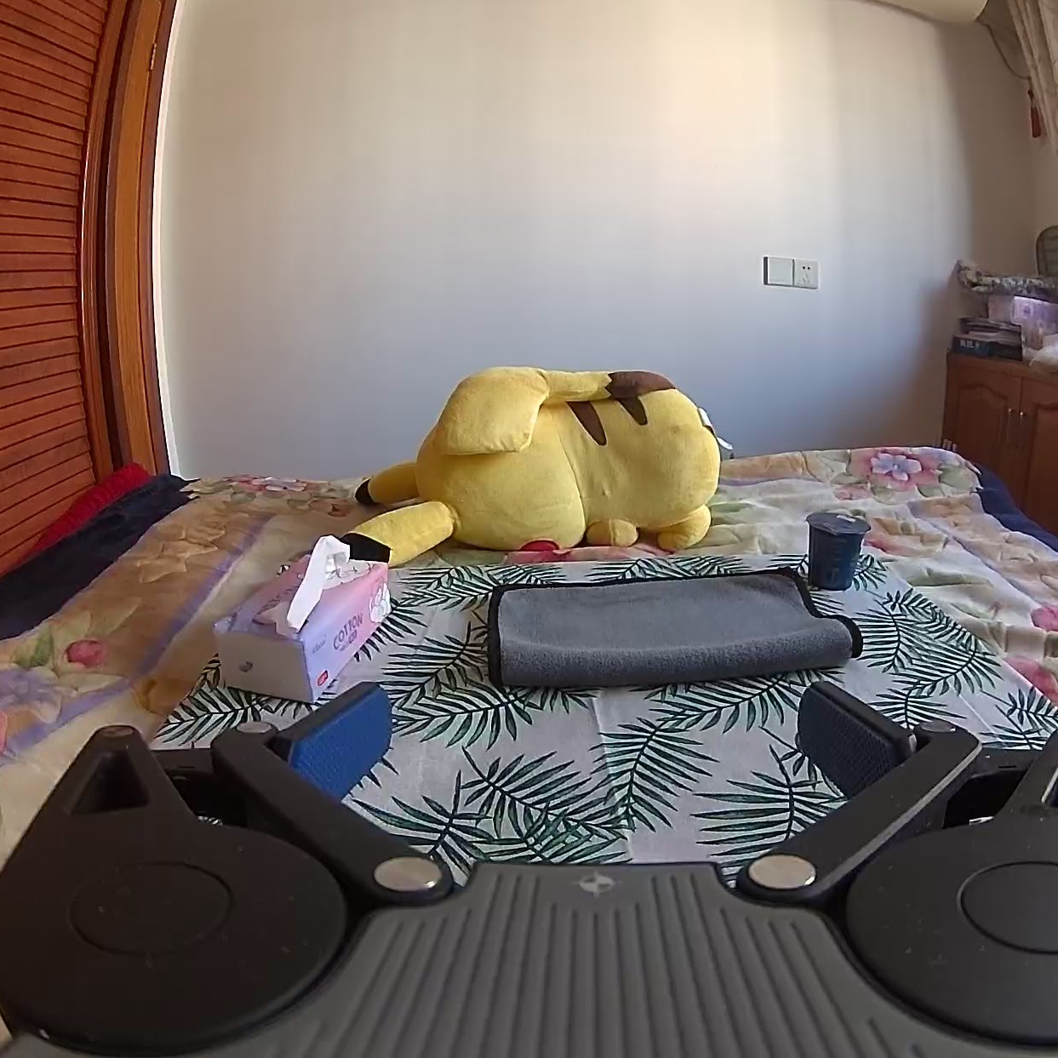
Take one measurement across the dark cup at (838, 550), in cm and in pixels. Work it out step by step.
True size ≈ 7.8 cm
Endpoints: (838, 513), (838, 590)
Size in the image = 590 − 513 = 77 px
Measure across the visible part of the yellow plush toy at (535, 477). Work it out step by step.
True size ≈ 21.1 cm
Endpoints: (530, 367), (539, 539)
Size in the image = √((539 − 530)² + (539 − 367)²) = 172 px
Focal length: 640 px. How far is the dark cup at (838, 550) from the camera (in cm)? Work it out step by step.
Depth = focal length × true size ÷ size in the image = 640 × 7.8 ÷ 77 = 64.8 cm
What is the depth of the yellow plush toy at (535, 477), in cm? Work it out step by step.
Depth = focal length × true size ÷ size in the image = 640 × 21.1 ÷ 172 = 78.5 cm
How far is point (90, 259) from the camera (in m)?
0.614
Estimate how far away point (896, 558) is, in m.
0.740
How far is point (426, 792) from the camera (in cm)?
33.9
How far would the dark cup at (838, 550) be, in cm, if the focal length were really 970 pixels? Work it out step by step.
Depth = focal length × true size ÷ size in the image = 970 × 7.8 ÷ 77 = 98.3 cm
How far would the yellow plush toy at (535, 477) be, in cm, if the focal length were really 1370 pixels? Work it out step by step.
Depth = focal length × true size ÷ size in the image = 1370 × 21.1 ÷ 172 = 168.1 cm
